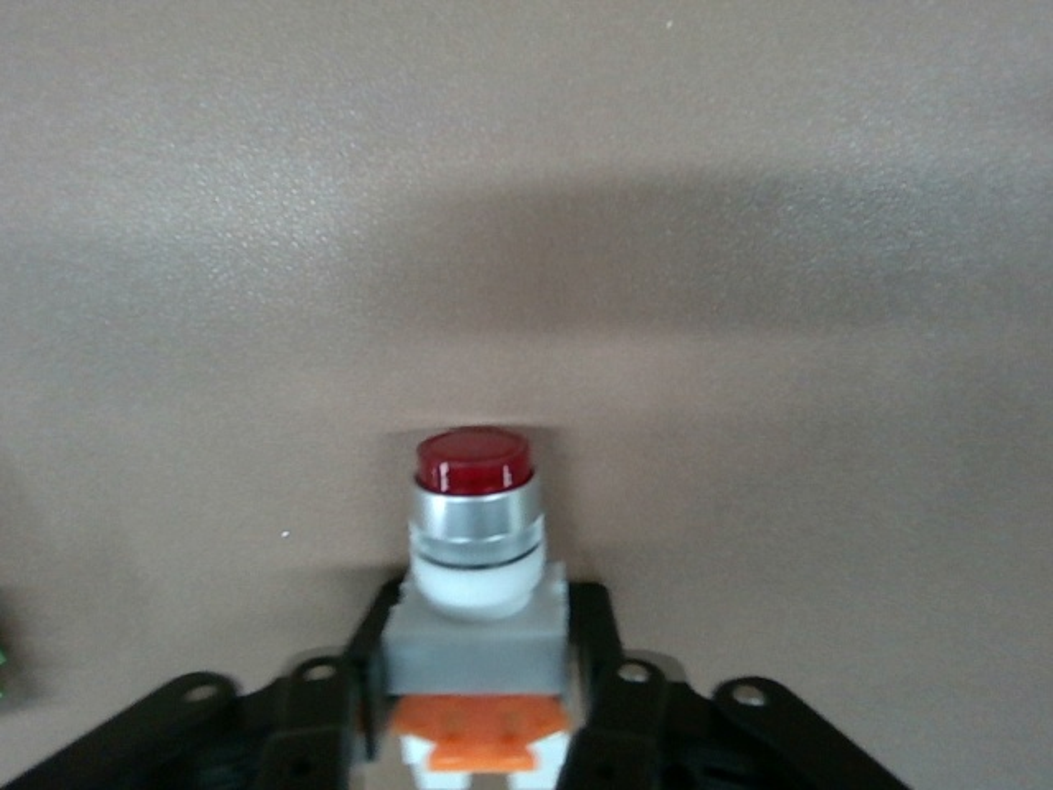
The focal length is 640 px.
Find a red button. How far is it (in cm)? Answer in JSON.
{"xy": [466, 461], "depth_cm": 12.5}
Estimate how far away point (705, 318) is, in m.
0.138
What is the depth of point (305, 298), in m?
0.137
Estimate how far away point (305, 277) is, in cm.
13.6
